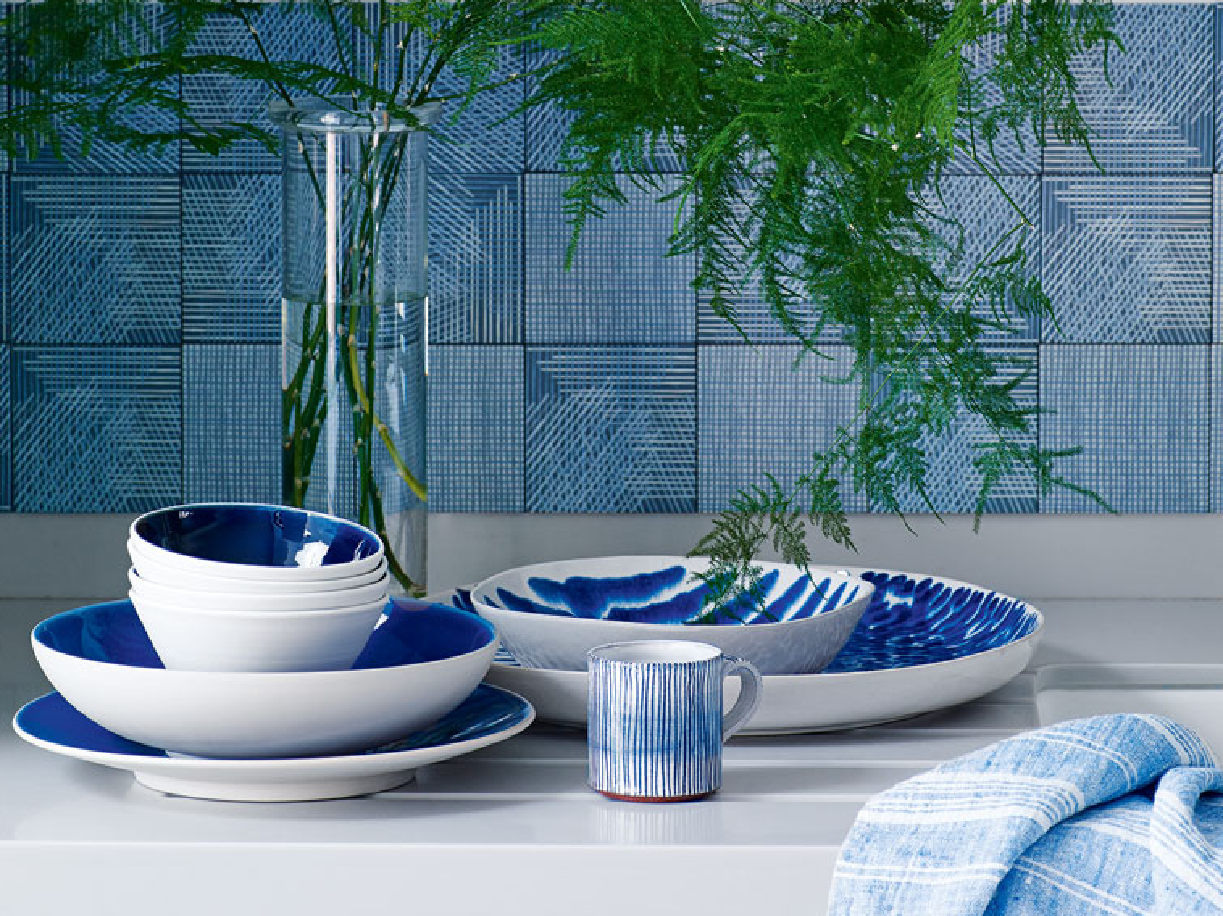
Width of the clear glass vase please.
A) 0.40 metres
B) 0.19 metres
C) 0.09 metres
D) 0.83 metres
C) 0.09 metres
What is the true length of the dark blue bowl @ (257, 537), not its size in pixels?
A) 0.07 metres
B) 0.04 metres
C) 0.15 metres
C) 0.15 metres
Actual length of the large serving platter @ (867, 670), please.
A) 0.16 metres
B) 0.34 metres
B) 0.34 metres
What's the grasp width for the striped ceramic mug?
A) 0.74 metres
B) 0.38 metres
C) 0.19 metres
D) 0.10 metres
D) 0.10 metres
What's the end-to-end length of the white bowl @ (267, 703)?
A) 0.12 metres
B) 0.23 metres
B) 0.23 metres
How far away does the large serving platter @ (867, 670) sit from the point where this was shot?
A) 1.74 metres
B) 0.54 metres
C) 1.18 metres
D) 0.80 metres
A) 1.74 metres
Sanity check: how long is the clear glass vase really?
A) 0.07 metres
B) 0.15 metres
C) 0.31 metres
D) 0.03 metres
C) 0.31 metres
